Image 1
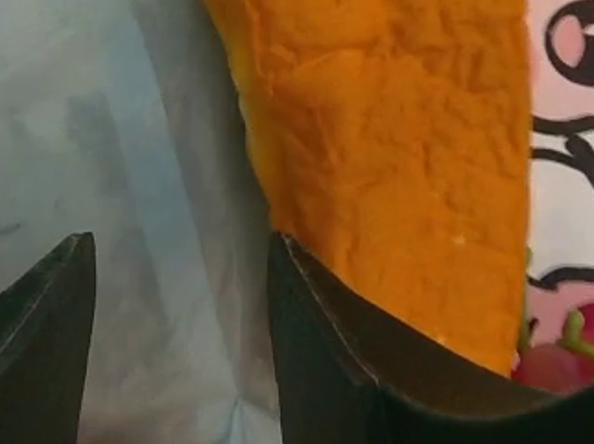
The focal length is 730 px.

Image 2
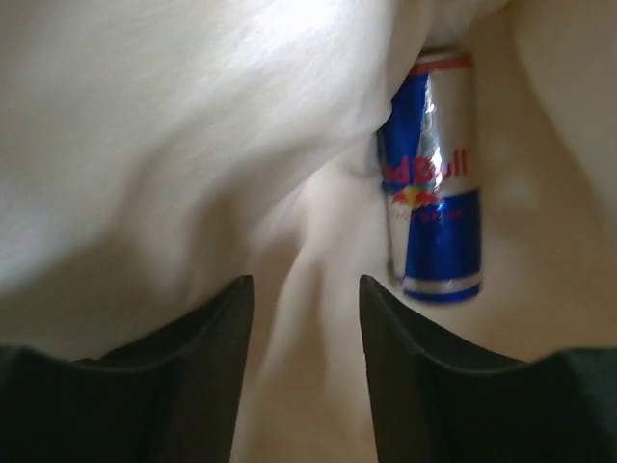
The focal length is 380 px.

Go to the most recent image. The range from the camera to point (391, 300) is 11.3 centimeters.
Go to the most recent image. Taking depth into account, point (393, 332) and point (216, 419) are 4.8 centimeters apart.
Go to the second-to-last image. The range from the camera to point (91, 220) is 15.5 centimeters.
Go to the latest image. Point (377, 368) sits 10.8 centimeters from the camera.
